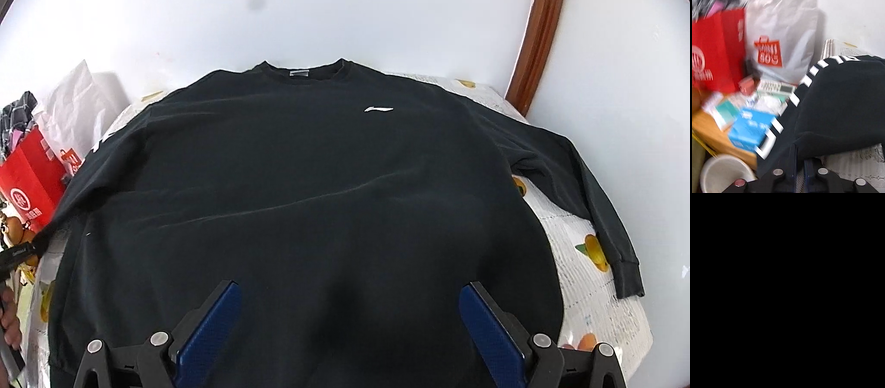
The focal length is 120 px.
(1) Which is the more distant of the red bag at pixel <711, 49> and the surface at <841, 43>? Answer in a sentence.
Solution: Checking the red bag at pixel <711, 49> against the surface at <841, 43>, the farther from the camera turns out to be the surface at <841, 43>.
(2) Which is the more distant of the surface at <739, 102> and the blue box at pixel <751, 129>? Answer in a sentence.
Solution: Checking the surface at <739, 102> against the blue box at pixel <751, 129>, the farther from the camera turns out to be the surface at <739, 102>.
(3) Which is the more distant of the surface at <834, 79> and the surface at <722, 53>? Answer in a sentence.
Solution: Checking the surface at <834, 79> against the surface at <722, 53>, the farther from the camera turns out to be the surface at <722, 53>.
(4) Checking: how far is the surface at <760, 104> from my camera right now? Answer in a sentence.
Solution: The estimated depth of the surface at <760, 104> from the camera is 359 mm.
(5) Can you measure the blue box at pixel <751, 129> to the red bag at pixel <711, 49>? Answer in a sentence.
Solution: The distance from the blue box at pixel <751, 129> to the red bag at pixel <711, 49> is 249 mm.
